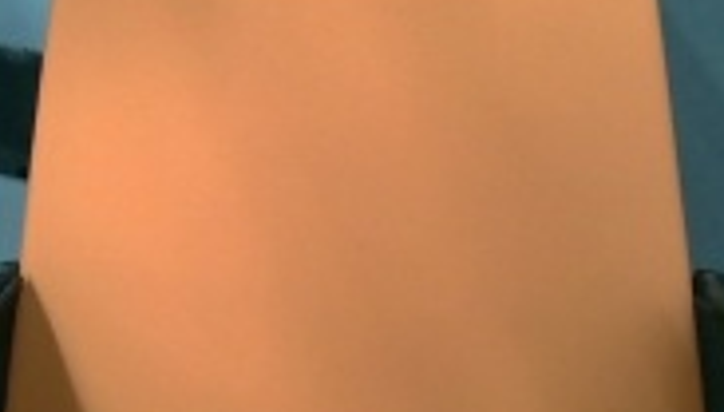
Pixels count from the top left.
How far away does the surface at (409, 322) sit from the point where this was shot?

82 mm

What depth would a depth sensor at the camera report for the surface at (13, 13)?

196 mm

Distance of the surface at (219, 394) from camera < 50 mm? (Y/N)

N

